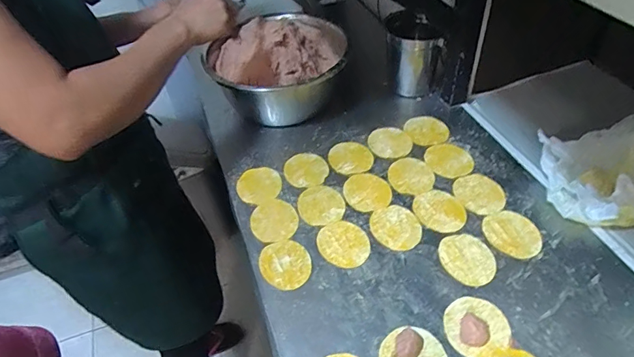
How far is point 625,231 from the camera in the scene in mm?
635

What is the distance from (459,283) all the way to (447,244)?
63 millimetres

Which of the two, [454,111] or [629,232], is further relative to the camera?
[454,111]

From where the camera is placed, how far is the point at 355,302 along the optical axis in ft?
1.896

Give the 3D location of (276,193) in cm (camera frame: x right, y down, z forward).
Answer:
(-6.8, 2.5, 72.1)

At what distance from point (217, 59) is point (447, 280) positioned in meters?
0.596

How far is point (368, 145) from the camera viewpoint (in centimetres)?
78.4

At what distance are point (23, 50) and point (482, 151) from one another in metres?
0.679

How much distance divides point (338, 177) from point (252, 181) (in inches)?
5.84

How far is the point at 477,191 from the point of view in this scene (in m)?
0.694

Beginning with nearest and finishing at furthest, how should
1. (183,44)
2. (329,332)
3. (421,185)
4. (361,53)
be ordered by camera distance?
(329,332) < (183,44) < (421,185) < (361,53)

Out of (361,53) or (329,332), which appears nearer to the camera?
(329,332)

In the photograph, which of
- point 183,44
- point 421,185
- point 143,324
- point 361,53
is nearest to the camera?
point 183,44

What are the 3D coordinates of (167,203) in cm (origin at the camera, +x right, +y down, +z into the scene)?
(-27.5, 4.6, 79.8)

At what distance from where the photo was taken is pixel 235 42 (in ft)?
2.762

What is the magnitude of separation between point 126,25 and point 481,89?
716 millimetres

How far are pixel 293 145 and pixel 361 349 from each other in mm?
393

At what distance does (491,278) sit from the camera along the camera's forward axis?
23.02 inches

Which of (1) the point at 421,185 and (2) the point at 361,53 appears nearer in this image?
(1) the point at 421,185

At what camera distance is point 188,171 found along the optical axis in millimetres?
1346

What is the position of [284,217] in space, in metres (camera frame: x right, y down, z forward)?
(-0.052, 0.063, 0.689)

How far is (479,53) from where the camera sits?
0.798m

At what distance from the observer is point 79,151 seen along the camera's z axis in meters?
0.523
